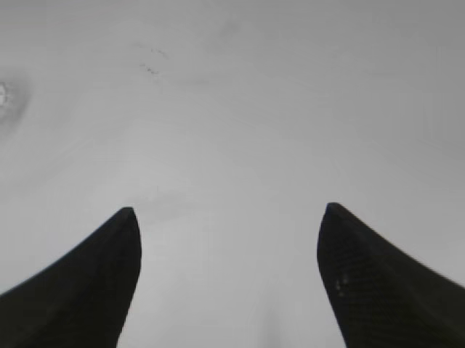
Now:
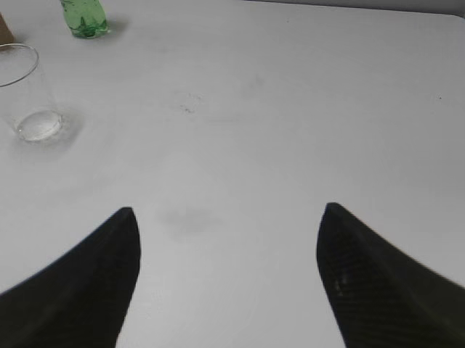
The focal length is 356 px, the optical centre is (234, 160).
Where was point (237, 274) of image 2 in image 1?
[213, 264]
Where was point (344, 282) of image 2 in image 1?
on the gripper
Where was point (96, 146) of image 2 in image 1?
[46, 119]
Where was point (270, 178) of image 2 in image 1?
[246, 151]
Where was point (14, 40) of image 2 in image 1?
out of view
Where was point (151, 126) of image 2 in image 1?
[108, 91]
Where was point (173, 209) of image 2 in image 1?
[140, 193]
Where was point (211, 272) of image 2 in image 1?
[185, 263]
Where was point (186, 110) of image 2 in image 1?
[148, 69]
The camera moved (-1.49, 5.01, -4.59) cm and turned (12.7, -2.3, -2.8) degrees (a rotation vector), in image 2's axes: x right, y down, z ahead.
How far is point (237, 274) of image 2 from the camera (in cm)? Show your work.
Same point in image 1: (213, 264)
Lens distortion: small
Without the rotation = (213, 264) rotated by (-12.7, 2.3, 2.8) degrees = (218, 356)
Parallax in y = 356 - 274 = 82 px
Pixels from centre = 356 - 160 = 196 px
Depth = (focal length * move down - pixels from centre * move ahead) / parallax = (356 * 5.01 - 196 * (-4.59)) / 82 = (1783.56 - (-899.64)) / 82 = 2683.2 / 82 = 32.7 cm
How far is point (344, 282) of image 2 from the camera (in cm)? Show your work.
Same point in image 1: it moves with the camera, so can't triangulate
Estimated depth ~ 10.2 cm
